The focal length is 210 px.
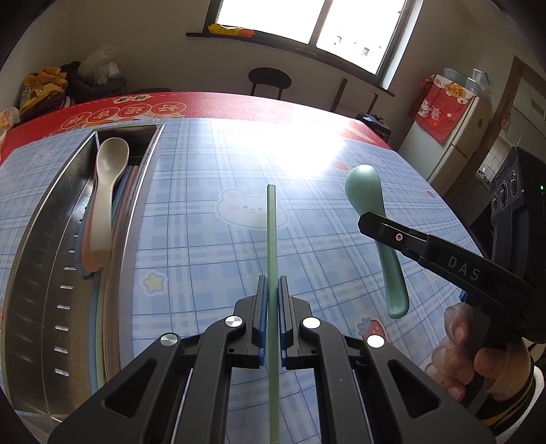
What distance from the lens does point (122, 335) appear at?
0.071 meters

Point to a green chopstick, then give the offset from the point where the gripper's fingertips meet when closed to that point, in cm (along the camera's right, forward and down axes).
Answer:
(271, 239), offset (0.1, 1.5, -2.6)

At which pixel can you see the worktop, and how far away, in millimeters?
[205,239], 157 millimeters

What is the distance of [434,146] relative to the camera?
1210 mm

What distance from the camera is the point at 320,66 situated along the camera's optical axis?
3.386 ft

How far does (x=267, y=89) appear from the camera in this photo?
3.453 feet

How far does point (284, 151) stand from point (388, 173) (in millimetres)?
222

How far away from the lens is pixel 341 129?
18.63 inches

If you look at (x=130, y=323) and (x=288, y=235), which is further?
(x=288, y=235)

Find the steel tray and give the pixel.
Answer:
(51, 239)

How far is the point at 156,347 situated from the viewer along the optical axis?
58 mm

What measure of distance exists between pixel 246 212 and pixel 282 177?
78mm

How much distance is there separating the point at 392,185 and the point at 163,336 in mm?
384

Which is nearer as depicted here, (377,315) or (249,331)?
(249,331)

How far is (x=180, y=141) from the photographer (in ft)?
0.804

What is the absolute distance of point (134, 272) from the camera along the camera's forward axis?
0.399 feet

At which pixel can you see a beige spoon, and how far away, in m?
(106, 191), 0.121 m

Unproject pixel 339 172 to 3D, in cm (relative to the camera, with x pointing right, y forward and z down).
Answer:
(10.1, 29.3, -8.0)

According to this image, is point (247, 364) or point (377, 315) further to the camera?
point (377, 315)

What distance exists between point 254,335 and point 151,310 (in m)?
0.078

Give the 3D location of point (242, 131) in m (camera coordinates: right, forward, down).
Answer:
(-0.045, 0.305, -0.150)
